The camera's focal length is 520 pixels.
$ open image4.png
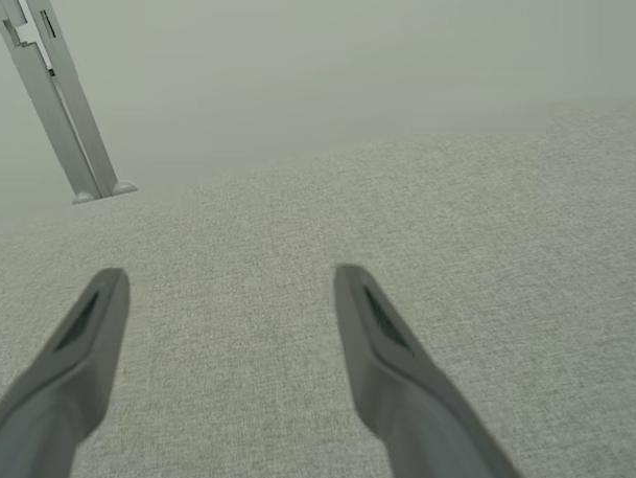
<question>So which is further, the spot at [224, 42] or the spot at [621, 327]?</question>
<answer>The spot at [224, 42]</answer>
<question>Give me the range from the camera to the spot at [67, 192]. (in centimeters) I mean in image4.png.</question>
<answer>74.9 cm</answer>
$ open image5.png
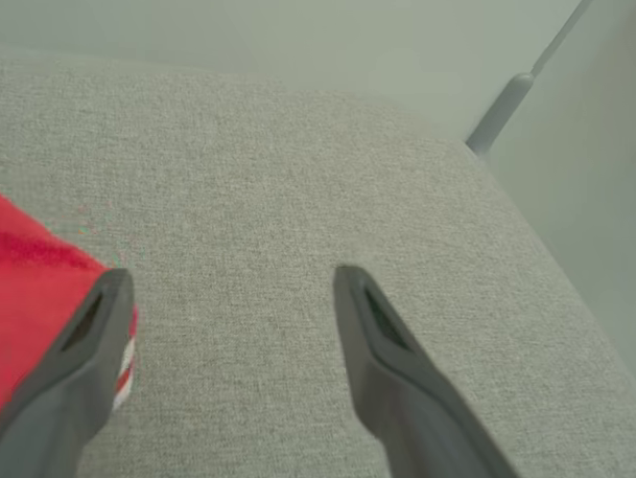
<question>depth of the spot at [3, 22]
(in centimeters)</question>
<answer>54.2 cm</answer>
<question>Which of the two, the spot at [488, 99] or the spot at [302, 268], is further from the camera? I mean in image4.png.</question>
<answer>The spot at [488, 99]</answer>
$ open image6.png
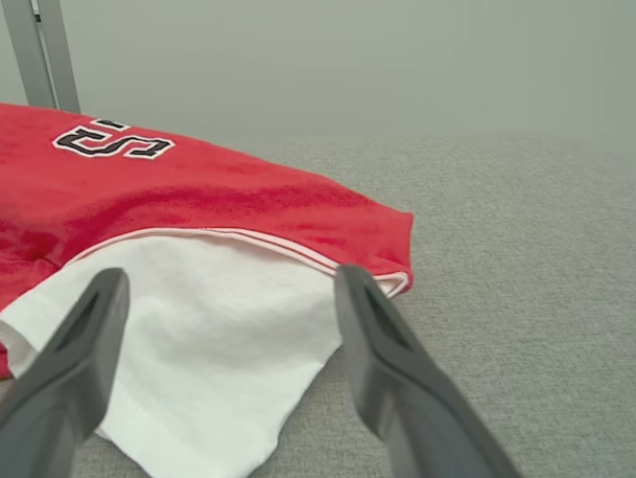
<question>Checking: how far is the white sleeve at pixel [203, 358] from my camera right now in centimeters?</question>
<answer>20.3 cm</answer>
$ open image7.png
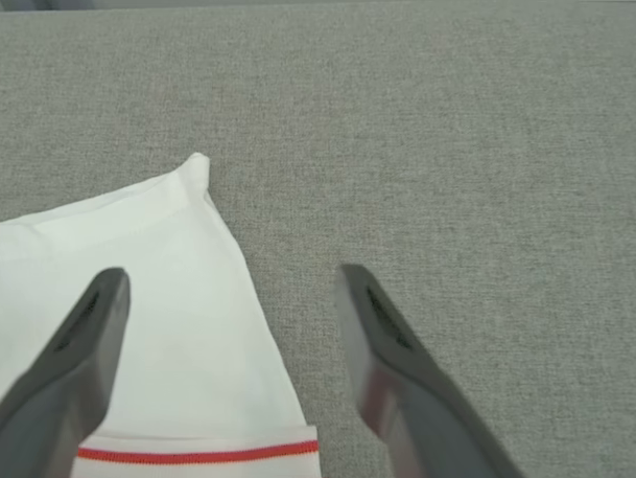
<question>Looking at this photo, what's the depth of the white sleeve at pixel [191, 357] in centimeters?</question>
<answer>19.1 cm</answer>
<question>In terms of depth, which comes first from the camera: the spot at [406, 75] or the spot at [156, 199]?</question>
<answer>The spot at [156, 199]</answer>
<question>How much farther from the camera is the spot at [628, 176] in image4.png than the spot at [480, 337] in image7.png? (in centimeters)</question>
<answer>13.6 cm</answer>
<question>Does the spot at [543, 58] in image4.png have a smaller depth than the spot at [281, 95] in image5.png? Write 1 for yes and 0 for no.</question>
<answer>0</answer>
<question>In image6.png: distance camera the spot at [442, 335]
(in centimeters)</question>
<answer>25.9 cm</answer>
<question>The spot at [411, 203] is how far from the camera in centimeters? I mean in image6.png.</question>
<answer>36.1 cm</answer>
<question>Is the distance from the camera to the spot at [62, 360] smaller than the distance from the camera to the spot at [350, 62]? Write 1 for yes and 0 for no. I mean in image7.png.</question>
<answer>1</answer>
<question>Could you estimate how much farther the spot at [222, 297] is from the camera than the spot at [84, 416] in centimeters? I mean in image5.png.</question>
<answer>14.0 cm</answer>
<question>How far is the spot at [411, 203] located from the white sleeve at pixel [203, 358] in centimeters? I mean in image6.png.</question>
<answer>20.3 cm</answer>
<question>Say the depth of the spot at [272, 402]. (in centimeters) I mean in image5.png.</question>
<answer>19.5 cm</answer>
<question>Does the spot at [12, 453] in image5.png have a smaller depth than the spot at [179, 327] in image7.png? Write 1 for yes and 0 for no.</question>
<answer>1</answer>
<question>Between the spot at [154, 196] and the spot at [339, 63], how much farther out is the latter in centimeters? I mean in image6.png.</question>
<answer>51.2 cm</answer>
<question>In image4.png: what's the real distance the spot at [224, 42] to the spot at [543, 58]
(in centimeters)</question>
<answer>45.7 cm</answer>
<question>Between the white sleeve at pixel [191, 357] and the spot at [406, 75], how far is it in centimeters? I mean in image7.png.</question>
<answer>17.7 cm</answer>
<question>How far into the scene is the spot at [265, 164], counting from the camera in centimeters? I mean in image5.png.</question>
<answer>29.1 cm</answer>
